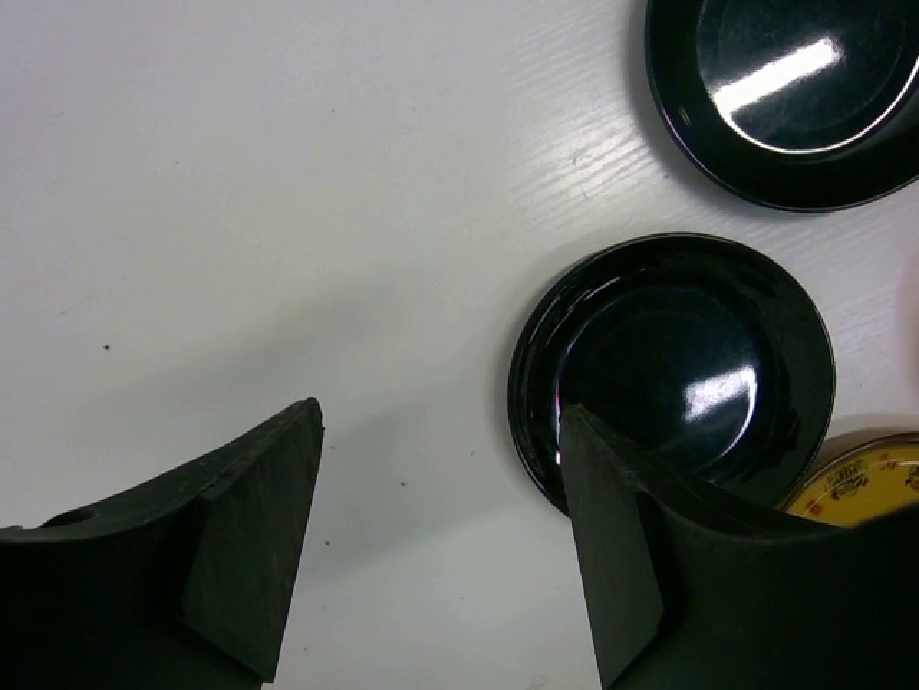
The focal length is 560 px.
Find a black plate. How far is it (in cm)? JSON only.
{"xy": [684, 338], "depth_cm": 26.8}
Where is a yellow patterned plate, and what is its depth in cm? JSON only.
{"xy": [869, 482], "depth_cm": 27.9}
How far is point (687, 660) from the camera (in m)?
0.073
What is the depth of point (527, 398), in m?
0.269
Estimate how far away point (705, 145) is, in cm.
24.4
